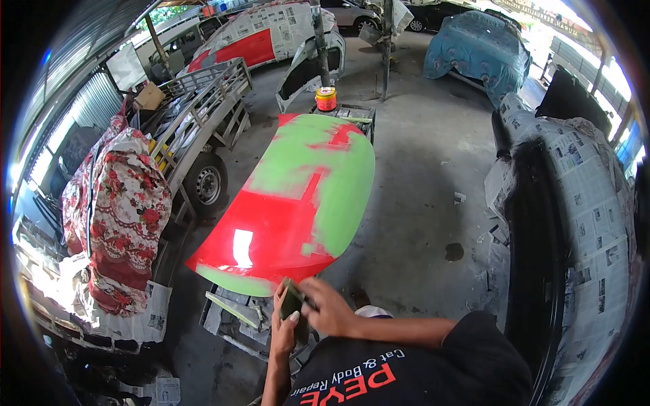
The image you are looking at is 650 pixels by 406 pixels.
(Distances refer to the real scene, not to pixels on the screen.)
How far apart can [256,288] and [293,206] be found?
1.374ft

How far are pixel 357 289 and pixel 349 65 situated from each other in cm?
321.3

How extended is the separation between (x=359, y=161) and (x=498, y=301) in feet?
5.494

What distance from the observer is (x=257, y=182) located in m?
1.061

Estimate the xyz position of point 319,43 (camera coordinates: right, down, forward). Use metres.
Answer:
(-0.146, -2.008, 1.958)

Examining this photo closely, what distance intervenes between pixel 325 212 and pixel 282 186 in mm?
266

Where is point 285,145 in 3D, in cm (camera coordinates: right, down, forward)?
(-27.1, -36.5, 117.7)

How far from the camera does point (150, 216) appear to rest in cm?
93.9

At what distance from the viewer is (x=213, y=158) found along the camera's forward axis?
175.9 cm

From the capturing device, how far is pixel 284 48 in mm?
3076

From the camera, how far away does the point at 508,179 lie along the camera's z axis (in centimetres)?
131.8

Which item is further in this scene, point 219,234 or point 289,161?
point 289,161

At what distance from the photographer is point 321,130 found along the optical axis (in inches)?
48.80

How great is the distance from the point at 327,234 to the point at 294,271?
0.211 metres

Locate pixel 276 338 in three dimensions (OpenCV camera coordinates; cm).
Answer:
(-11.3, 26.9, 35.7)

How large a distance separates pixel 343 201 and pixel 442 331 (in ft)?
2.250

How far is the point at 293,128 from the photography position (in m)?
1.309

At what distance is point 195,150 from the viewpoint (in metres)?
1.345

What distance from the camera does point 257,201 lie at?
999 millimetres
